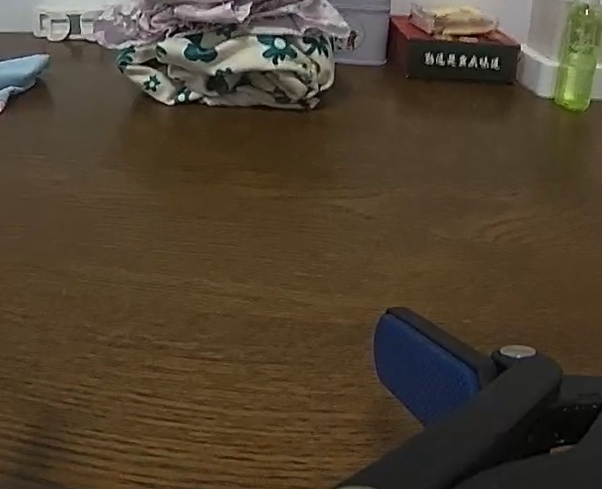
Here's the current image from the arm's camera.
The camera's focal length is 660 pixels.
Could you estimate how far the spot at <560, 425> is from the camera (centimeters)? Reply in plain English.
The spot at <560, 425> has a depth from the camera of 8.6 cm.

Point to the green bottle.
<576, 55>

